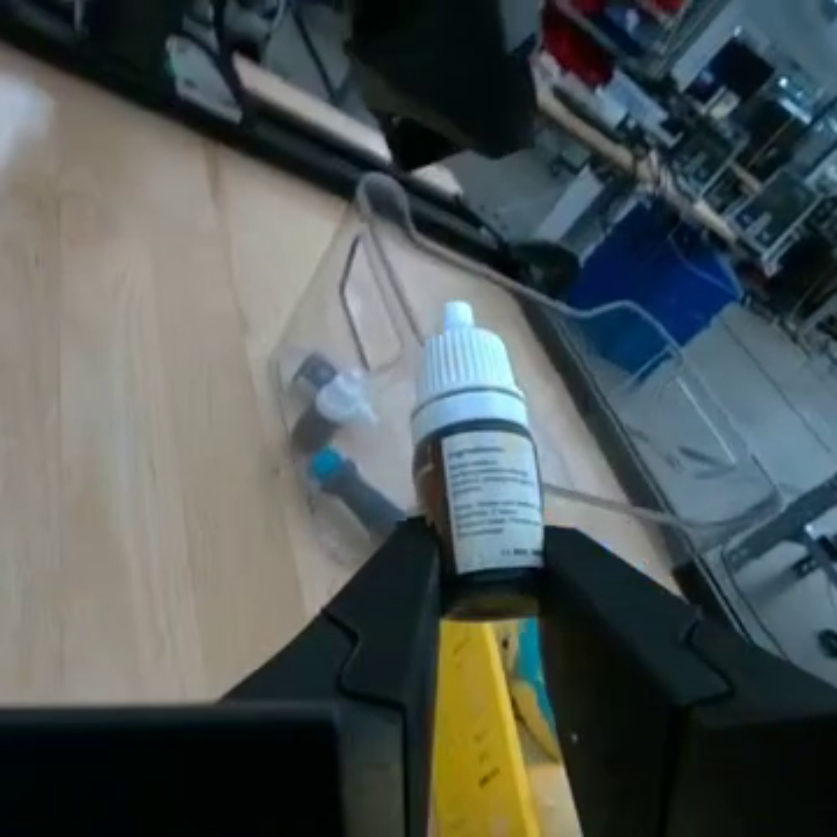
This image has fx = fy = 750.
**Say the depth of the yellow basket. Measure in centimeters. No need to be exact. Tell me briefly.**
Its depth is about 25 centimeters.

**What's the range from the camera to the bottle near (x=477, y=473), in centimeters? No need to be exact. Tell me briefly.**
The depth is 10 centimeters.

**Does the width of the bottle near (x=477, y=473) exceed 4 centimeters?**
No

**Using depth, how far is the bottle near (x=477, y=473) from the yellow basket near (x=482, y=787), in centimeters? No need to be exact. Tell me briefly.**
It's about 19 centimeters.

